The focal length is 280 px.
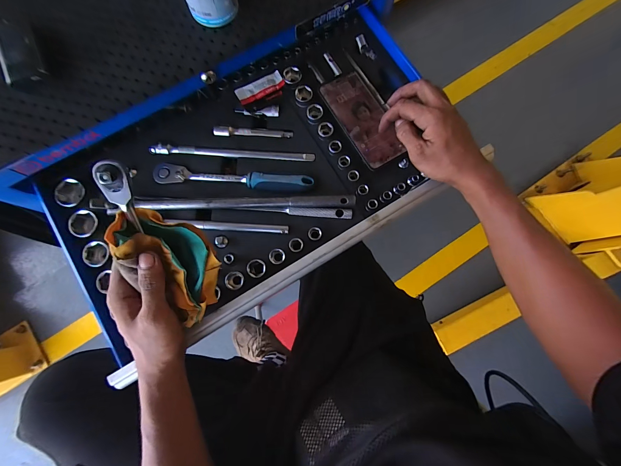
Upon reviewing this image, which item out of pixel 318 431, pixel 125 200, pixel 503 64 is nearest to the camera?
pixel 125 200

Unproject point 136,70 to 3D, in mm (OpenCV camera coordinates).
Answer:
(-234, -219, 378)

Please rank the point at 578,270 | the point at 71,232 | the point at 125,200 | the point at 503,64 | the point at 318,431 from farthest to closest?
the point at 503,64
the point at 71,232
the point at 318,431
the point at 578,270
the point at 125,200

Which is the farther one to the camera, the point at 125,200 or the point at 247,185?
the point at 247,185

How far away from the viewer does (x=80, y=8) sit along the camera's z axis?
0.393 metres

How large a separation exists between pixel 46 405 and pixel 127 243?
0.292 m

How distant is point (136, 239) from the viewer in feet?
0.899

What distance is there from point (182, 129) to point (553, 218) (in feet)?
5.247

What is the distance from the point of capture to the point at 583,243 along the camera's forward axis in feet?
4.211

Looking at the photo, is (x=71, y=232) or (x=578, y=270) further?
(x=71, y=232)

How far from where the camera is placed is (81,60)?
36.9 centimetres

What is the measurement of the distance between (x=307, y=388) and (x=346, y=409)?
0.070m

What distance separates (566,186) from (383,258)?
1021 millimetres

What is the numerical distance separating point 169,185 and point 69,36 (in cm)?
22.3

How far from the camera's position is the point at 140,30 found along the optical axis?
15.43 inches

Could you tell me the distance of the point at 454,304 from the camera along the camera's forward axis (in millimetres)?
1169

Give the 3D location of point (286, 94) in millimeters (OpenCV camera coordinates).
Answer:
(-39, -225, 457)

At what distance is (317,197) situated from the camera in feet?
1.369

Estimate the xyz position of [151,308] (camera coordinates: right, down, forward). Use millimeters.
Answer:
(-156, 74, 275)

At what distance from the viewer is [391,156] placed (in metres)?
0.434

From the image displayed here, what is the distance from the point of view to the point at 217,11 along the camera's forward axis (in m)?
0.366

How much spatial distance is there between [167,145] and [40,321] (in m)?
1.373

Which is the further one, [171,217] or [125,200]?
[171,217]
